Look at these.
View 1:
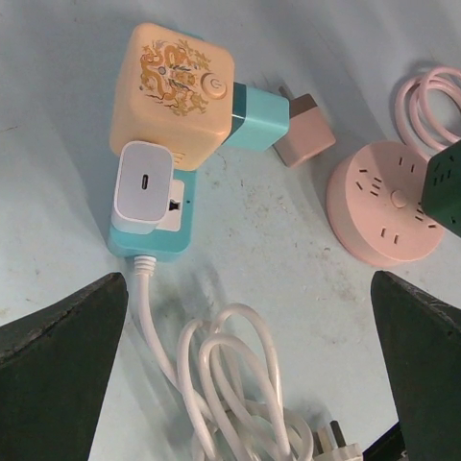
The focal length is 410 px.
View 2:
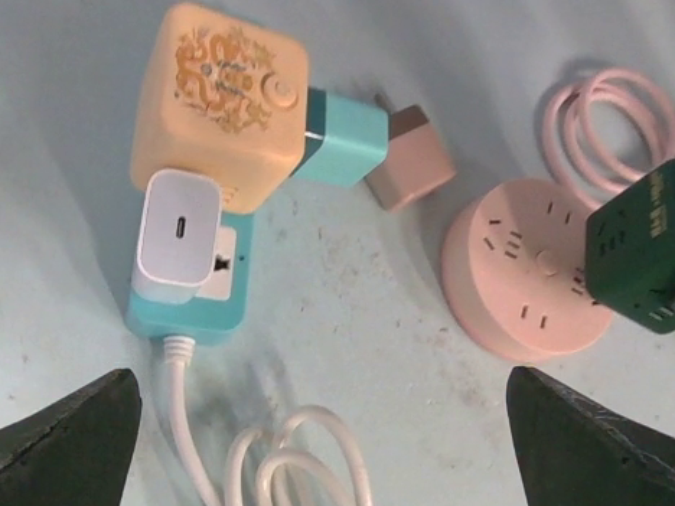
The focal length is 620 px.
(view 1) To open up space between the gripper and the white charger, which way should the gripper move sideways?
right

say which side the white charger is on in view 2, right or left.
left

